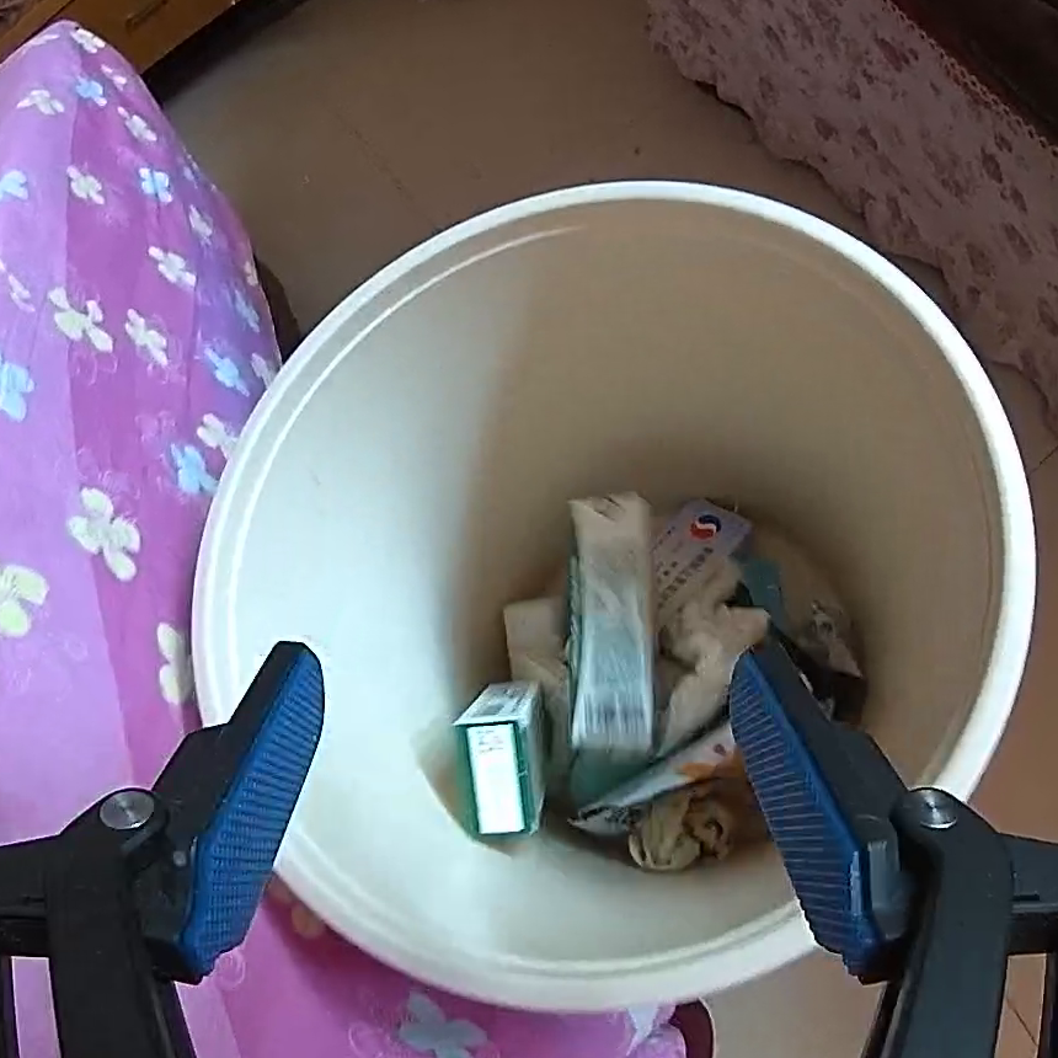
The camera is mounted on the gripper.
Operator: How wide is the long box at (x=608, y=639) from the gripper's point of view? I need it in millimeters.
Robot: 41 mm
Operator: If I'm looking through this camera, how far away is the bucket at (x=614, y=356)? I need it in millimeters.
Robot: 332 mm
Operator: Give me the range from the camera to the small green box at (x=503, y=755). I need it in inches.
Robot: 12.3 in
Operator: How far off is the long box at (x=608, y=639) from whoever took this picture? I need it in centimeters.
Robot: 34.7 cm
